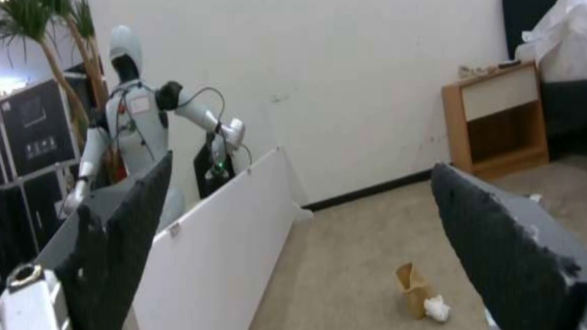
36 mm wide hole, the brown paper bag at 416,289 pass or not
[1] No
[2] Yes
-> [1]
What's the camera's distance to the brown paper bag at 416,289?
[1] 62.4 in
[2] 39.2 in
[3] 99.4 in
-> [2]
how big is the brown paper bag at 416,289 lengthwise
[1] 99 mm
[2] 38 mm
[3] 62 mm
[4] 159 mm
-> [4]
